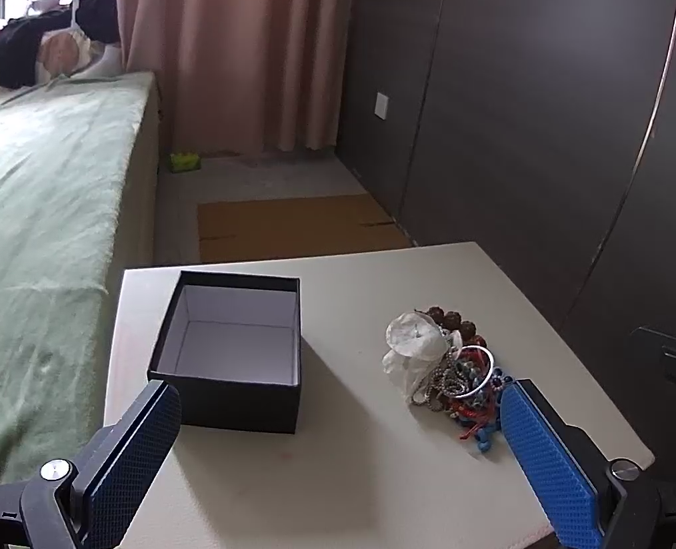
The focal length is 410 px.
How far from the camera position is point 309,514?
0.233m

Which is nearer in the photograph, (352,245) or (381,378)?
(381,378)

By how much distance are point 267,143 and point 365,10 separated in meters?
0.706

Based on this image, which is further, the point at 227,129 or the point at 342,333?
the point at 227,129

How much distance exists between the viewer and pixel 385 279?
0.445m

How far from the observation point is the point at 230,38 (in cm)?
135.4

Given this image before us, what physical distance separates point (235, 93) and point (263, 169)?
13.76 inches

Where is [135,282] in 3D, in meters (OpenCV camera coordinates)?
(-0.210, 0.009, 0.389)

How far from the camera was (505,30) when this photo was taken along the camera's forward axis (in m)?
0.778

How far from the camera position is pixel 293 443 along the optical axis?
0.277 m

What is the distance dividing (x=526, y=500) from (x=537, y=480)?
22.1cm

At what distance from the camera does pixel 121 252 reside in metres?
0.511

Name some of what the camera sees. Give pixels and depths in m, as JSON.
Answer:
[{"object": "open black box", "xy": [236, 350], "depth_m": 0.338}, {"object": "white table", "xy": [323, 504], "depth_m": 0.240}]

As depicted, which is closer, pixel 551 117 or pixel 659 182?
pixel 659 182

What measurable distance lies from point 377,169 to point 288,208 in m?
0.365

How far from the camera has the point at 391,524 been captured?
0.232 metres

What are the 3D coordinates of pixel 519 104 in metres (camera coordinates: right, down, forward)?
(0.406, -0.380, 0.801)

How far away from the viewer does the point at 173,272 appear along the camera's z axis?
0.411m
